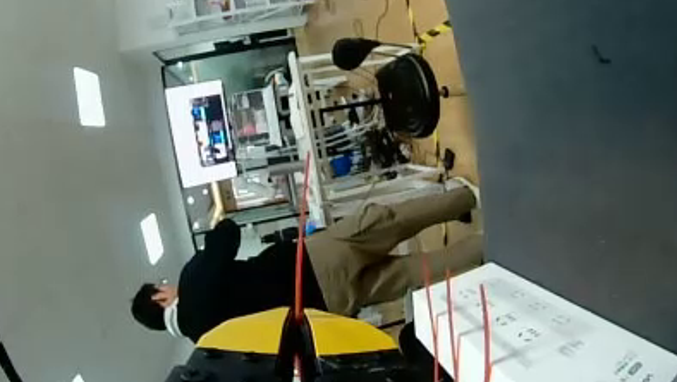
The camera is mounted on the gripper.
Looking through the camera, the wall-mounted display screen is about 212.6 cm away.
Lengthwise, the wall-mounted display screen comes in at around 59.2 cm.
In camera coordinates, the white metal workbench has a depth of 179.5 cm.
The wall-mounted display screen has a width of 35.6 cm.
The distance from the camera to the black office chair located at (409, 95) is 129.0 cm.
